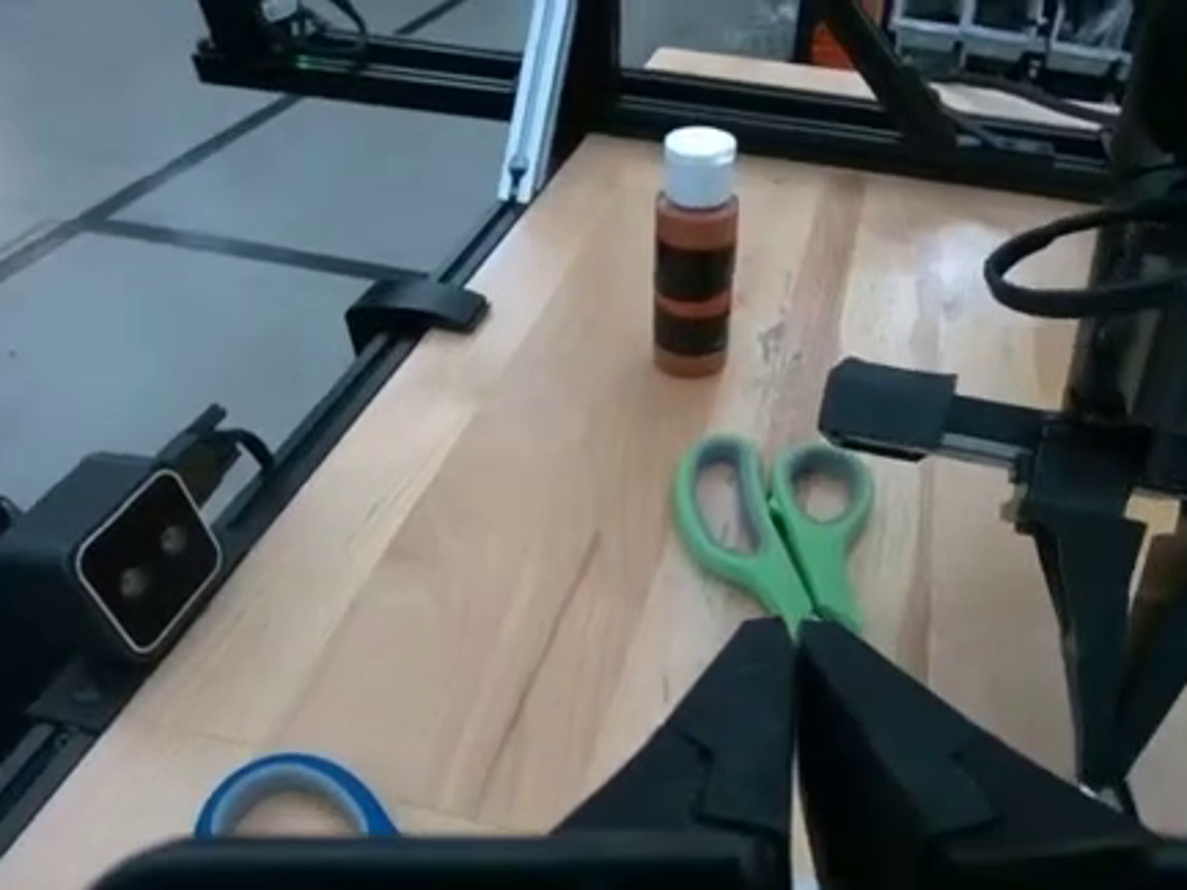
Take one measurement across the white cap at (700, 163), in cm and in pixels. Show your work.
Actual size ≈ 3.0 cm
Opposite edges: (700, 127), (700, 207)
Apparent size = 207 − 127 = 80 px
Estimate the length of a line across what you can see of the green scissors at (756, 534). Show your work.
Actual size ≈ 6.0 cm
Opposite edges: (677, 526), (849, 544)
Apparent size = √((849 − 677)² + (544 − 526)²) = 173 px
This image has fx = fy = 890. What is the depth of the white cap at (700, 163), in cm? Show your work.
Distance = focal length × actual size ÷ apparent size = 890 × 3.0 ÷ 80 = 33.4 cm
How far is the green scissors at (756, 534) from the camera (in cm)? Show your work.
Distance = focal length × actual size ÷ apparent size = 890 × 6.0 ÷ 173 = 30.9 cm
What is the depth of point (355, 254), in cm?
195.3
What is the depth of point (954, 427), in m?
0.233
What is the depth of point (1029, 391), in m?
0.393
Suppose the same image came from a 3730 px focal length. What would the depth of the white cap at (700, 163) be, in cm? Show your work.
Distance = focal length × actual size ÷ apparent size = 3730 × 3.0 ÷ 80 = 139.9 cm
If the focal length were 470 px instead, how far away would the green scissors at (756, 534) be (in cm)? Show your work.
Distance = focal length × actual size ÷ apparent size = 470 × 6.0 ÷ 173 = 16.3 cm
